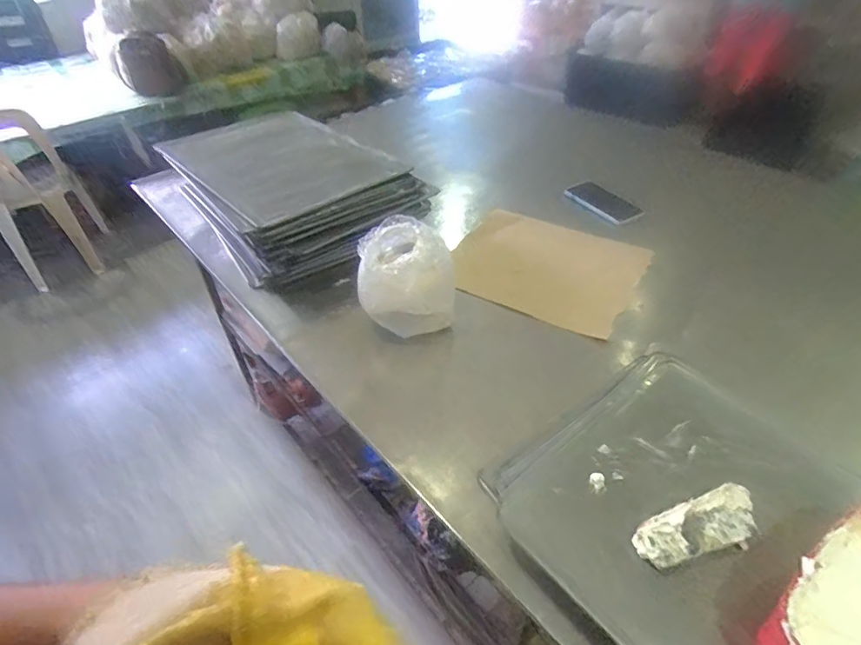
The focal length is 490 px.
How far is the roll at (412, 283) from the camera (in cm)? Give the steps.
Edges: (405, 215), (405, 338)
True span: about 18.9 cm
Span in the image = 338 - 215 = 123 px
Depth = focal length * true span / span in the image = 490 * 18.9 / 123 = 75.3 cm
